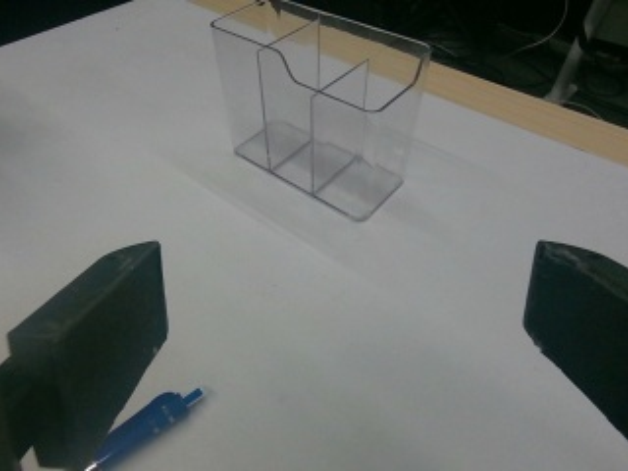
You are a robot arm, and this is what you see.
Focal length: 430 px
| nearer the camera, the holder at (x=322, y=108) or pixel (x=228, y=411) | Pixel (x=228, y=411) |
| pixel (x=438, y=242) depth value | 27.8 centimeters |
| camera-to-pixel (x=157, y=148) distance | 34.4 centimeters |
| distance to pixel (x=154, y=42) minus distance to pixel (x=67, y=238) | 19.0 centimeters |
| distance from camera to pixel (x=383, y=42) | 25.8 centimeters |
